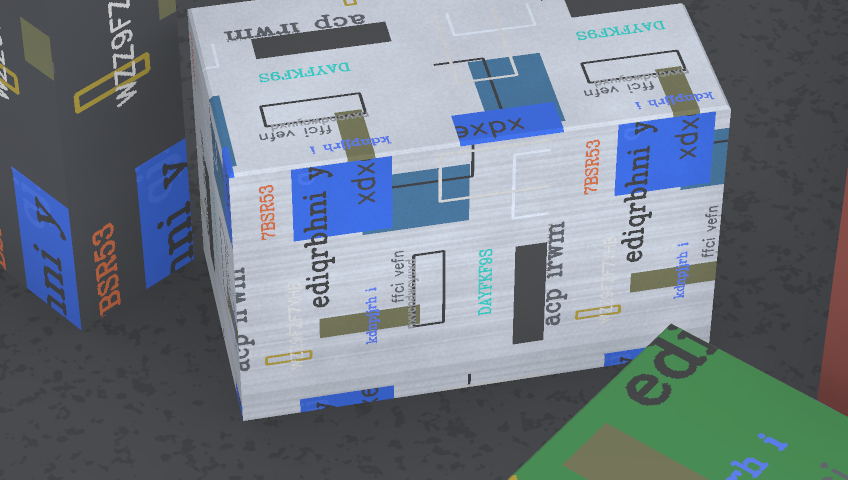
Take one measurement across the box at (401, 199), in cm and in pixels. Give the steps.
True size ~ 13.4 cm
Opposite edges: (201, 213), (724, 178)
Size in pixels = sqrt((724 - 201)**2 + (213 - 178)**2) = 524 px
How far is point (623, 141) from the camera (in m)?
0.678
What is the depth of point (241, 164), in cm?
66.3
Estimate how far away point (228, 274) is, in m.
0.697
